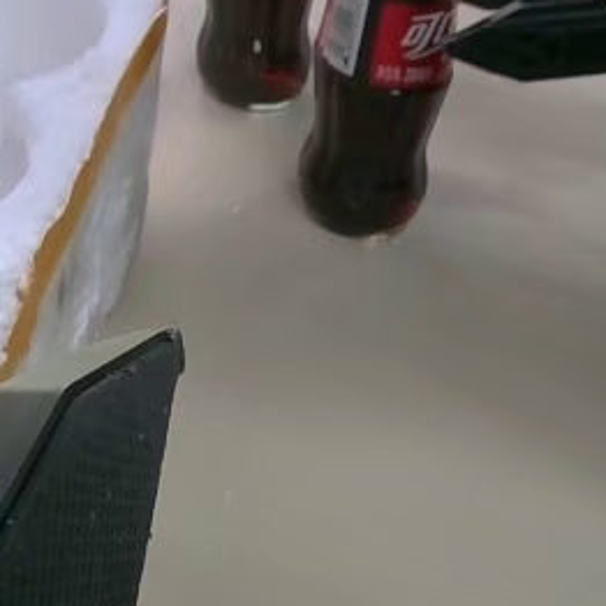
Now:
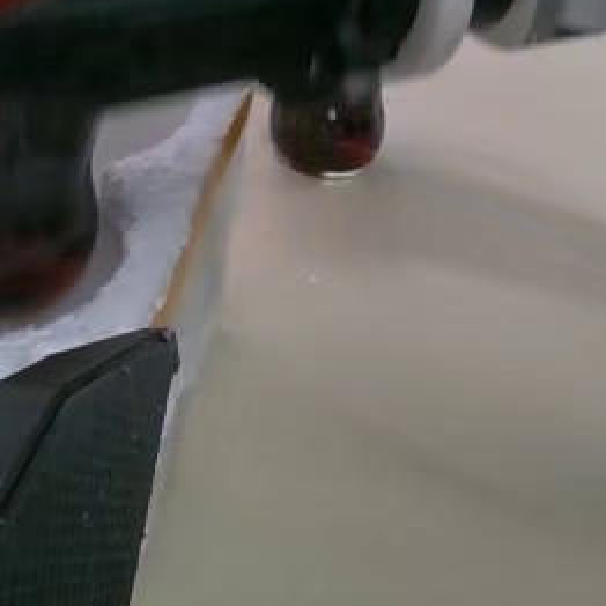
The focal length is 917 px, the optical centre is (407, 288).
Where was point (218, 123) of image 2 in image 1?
[127, 45]
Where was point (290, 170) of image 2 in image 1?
[216, 102]
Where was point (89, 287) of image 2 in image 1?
out of view
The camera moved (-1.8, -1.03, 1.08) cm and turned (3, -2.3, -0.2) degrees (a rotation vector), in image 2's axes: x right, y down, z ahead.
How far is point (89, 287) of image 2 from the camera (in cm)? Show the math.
In image 1: out of view, so can't triangulate
Estimated depth ~ 22.0 cm
